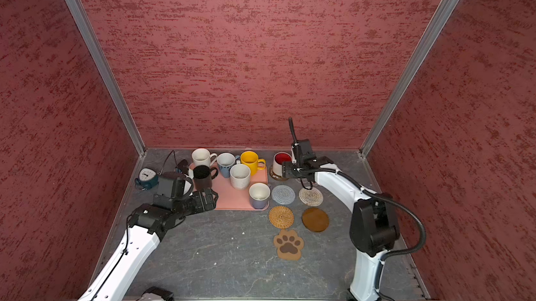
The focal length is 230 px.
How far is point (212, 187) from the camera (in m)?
1.09
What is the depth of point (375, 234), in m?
0.53
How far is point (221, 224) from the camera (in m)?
0.97
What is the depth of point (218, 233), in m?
0.95
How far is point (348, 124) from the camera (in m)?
1.14
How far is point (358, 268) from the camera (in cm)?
62.0
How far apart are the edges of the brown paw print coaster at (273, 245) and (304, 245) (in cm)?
12.1
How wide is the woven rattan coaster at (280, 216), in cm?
10.0
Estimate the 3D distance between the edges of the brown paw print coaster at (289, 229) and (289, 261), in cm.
12.2
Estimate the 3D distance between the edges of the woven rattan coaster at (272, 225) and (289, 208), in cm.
10.4
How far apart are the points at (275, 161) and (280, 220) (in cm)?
26.7
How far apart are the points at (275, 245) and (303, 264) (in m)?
0.12
